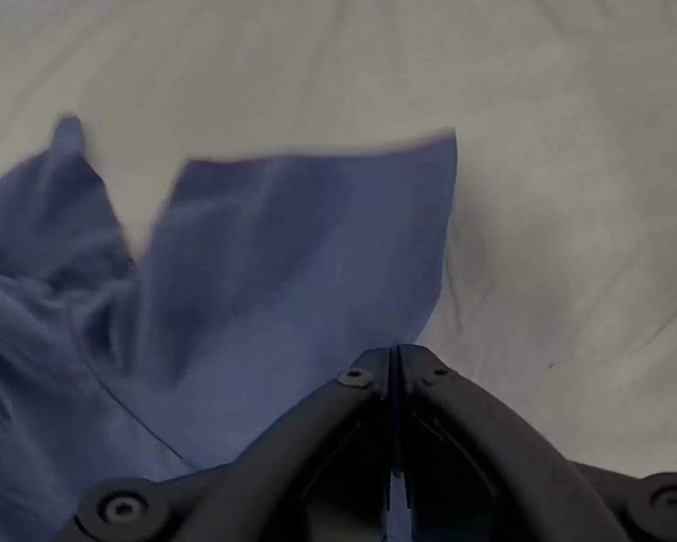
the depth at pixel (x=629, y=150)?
Depth: 188 mm.
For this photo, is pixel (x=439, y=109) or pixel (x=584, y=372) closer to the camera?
Pixel (x=584, y=372) is the nearer one.
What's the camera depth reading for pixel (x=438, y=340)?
Close to 178 mm.
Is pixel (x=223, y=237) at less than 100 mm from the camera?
nope
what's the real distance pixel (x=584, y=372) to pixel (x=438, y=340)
My estimate is 73 mm.
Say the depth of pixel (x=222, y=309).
Close to 195 mm.
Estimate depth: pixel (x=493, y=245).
Estimated at 189 mm.
